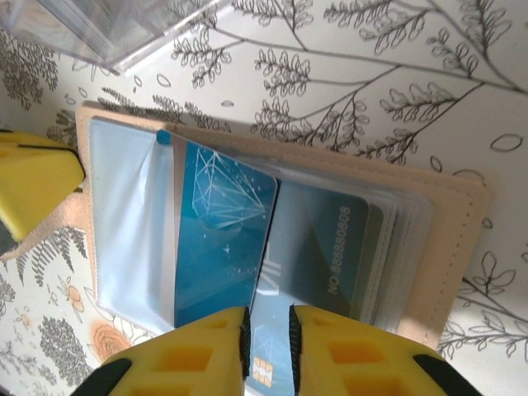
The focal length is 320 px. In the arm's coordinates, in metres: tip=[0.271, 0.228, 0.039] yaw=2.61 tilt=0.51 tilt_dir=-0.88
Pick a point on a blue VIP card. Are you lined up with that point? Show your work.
Blue VIP card: pixel (224, 208)
Going straight down, the gripper lands at: (288, 297)
Gap right in the picture ≈ -0.022 m
Gap up in the picture ≈ 0.028 m
Picture right, in the arm's axes = (cos(yaw), sin(yaw)) = (cos(2.61), sin(2.61)) = (-0.862, 0.507)
Picture up, in the arm's axes = (-sin(yaw), cos(yaw)) = (-0.507, -0.862)
Move = gap right × picture right + gap up × picture up = -0.022 × (-0.862, 0.507) + 0.028 × (-0.507, -0.862) = (0.005, -0.035) m
Target = tip + move = (0.271, 0.228) + (0.005, -0.035) = (0.276, 0.193) m
Length of the move = √(0.005² + (-0.035)²) = 0.035 m
Lined up (within 0.02 m)? 0.035 ≥ 0.02, so no
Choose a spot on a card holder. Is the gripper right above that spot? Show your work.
Card holder: pixel (459, 201)
Going straight down, the gripper lands at: (288, 297)
Gap right in the picture ≈ 0.045 m
Gap up in the picture ≈ 0.034 m
Picture right, in the arm's axes = (cos(yaw), sin(yaw)) = (cos(2.61), sin(2.61)) = (-0.862, 0.507)
Picture up, in the arm's axes = (-sin(yaw), cos(yaw)) = (-0.507, -0.862)
Move = gap right × picture right + gap up × picture up = 0.045 × (-0.862, 0.507) + 0.034 × (-0.507, -0.862) = (-0.056, -0.006) m
Target = tip + move = (0.271, 0.228) + (-0.056, -0.006) = (0.215, 0.222) m
Length of the move = √((-0.056)² + (-0.006)²) = 0.056 m
Lined up (within 0.02 m)? 0.056 ≥ 0.02, so no
